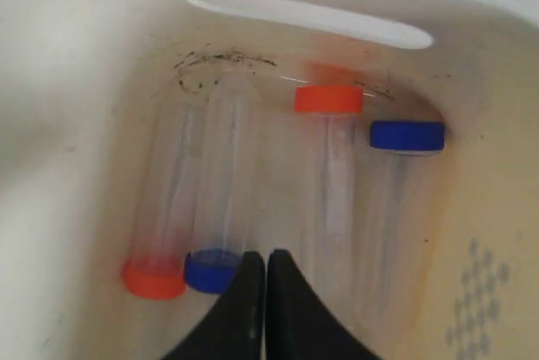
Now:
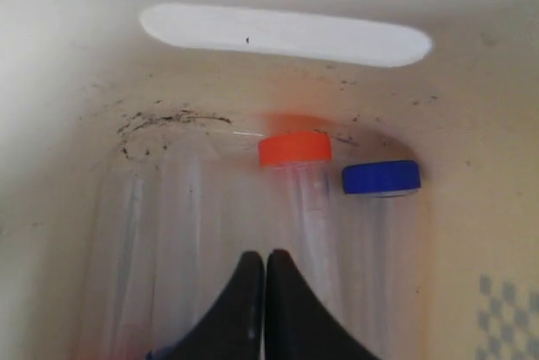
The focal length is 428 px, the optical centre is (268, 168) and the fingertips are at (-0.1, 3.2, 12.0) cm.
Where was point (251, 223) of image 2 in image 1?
[282, 160]
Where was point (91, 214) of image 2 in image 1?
[151, 134]
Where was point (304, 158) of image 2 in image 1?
[334, 110]
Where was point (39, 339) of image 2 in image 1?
[105, 228]
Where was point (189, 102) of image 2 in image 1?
[237, 46]
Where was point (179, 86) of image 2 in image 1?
[224, 37]
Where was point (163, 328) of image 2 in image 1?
[201, 237]
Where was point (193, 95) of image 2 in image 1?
[240, 41]
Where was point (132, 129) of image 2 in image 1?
[187, 65]
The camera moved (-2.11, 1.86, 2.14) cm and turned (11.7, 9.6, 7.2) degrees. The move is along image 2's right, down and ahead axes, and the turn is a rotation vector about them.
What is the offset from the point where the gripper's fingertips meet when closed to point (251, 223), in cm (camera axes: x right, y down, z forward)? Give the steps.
Same point in image 1: (282, 160)
Lens distortion: small
Without the rotation = (282, 160) rotated by (-11.7, -9.6, -7.2) degrees = (214, 251)
Shift in x = 214 - 251 = -37 px
Pixels from centre = 214 - 268 = -54 px
Depth = (focal length × move right - pixels from centre × move ahead) / shift = (428 × (-2.11) - (-54) × 2.14) / (-37) = (-903.08 - (-115.56)) / (-37) = -787.52 / (-37) = 21.3 cm
Right of the camera = (x - centre x) × depth / focal length = (251 - 268) × 21.3 / 428 = -0.8 cm
Down from the camera = (y - centre y) × depth / focal length = (223 - 168) × 21.3 / 428 = 2.7 cm
Offset = (right, down, depth) - fingertips = (-0.8, 2.7, 21.3) - (-0.1, 3.2, 12.0) = (-0.7, -0.5, 9.3) cm
If I closed now, would that point be between the fingertips? no
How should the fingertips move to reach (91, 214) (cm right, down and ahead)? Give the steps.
Same point in image 1: (151, 134)
Lens distortion: small
Without the rotation = (151, 134) rotated by (-11.7, -9.6, -7.2) degrees = (70, 243)
Shift in y = 243 - 214 = 29 px
Pixels from centre = 243 - 168 = 75 px
Depth = (focal length × move down - pixels from centre × move ahead) / shift = (428 × 1.86 - 75 × 2.14) / 29 = (796.08 - 160.5) / 29 = 635.58 / 29 = 21.9 cm
Right of the camera = (x - centre x) × depth / focal length = (91 - 268) × 21.9 / 428 = -9.1 cm
Down from the camera = (y - centre y) × depth / focal length = (214 - 168) × 21.9 / 428 = 2.4 cm
Offset = (right, down, depth) - fingertips = (-9.1, 2.4, 21.9) - (-0.1, 3.2, 12.0) = (-9.0, -0.8, 9.9) cm
If I closed now, would that point be between the fingertips? no
